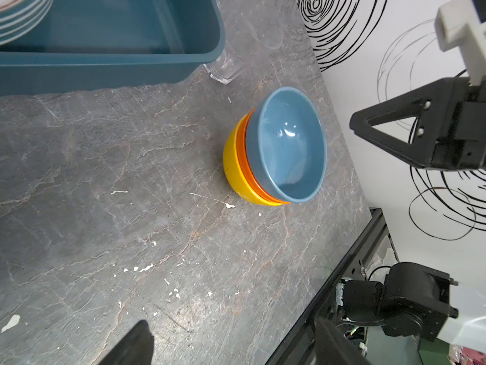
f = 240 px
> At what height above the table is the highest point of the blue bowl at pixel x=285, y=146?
around 4.2 in
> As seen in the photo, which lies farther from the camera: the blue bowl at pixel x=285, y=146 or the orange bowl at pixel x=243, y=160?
the blue bowl
